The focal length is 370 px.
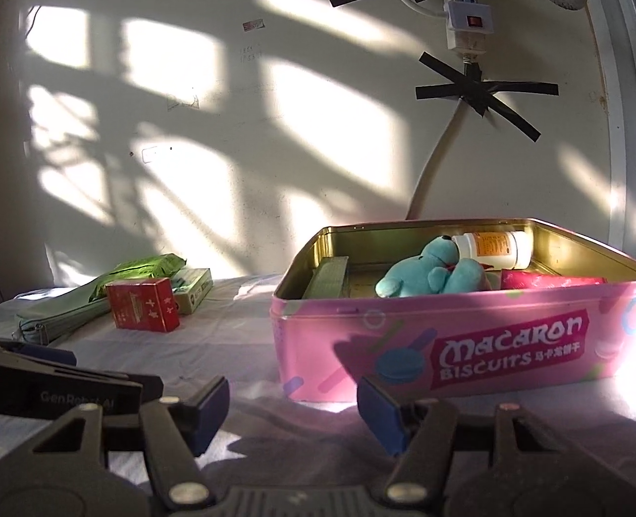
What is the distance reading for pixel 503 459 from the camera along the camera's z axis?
59 mm

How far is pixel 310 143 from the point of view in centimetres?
51.9

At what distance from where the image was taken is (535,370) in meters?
0.204

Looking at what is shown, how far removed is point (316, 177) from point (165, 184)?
0.245 meters

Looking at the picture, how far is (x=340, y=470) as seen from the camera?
0.547 feet

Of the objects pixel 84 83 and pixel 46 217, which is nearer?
pixel 84 83

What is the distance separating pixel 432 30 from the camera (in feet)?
1.475

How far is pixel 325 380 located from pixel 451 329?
85 mm

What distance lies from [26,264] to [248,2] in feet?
2.288

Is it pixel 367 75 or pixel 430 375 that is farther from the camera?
pixel 367 75

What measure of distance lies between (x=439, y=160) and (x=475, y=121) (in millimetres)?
84

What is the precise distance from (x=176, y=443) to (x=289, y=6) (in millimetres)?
576

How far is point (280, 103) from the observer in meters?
0.506

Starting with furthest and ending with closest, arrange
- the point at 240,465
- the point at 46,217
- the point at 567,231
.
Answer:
the point at 46,217
the point at 567,231
the point at 240,465

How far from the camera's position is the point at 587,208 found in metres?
0.487

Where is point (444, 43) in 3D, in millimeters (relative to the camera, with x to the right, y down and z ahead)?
(187, -319, 453)

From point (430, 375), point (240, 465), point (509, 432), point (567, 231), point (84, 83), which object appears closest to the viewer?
point (509, 432)

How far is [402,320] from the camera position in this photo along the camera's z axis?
207mm

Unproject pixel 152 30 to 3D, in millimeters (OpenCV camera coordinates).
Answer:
(-264, -388, 485)

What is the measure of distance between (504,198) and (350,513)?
55.2 cm

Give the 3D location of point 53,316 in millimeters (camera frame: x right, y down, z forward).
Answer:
(-322, 63, 362)

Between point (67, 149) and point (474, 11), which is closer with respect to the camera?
point (474, 11)

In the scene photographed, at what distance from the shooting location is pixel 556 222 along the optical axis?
502 millimetres
